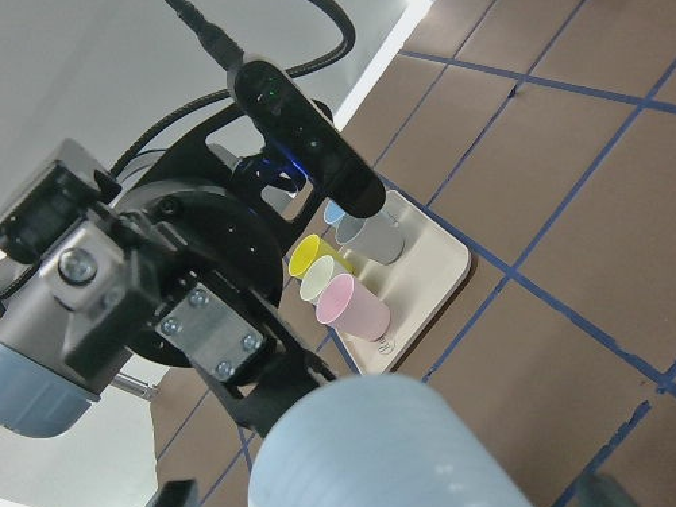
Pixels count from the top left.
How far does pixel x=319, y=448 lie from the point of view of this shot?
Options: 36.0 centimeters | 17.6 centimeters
17.6 centimeters
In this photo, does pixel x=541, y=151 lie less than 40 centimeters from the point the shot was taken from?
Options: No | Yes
No
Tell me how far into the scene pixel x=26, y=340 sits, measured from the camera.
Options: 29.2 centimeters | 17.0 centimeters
29.2 centimeters
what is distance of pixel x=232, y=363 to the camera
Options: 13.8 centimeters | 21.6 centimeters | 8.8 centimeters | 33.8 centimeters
21.6 centimeters
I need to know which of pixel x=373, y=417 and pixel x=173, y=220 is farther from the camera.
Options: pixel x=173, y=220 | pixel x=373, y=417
pixel x=173, y=220
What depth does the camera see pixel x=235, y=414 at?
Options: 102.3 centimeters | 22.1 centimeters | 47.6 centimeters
22.1 centimeters
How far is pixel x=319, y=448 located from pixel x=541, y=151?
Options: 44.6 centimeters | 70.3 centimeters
70.3 centimeters
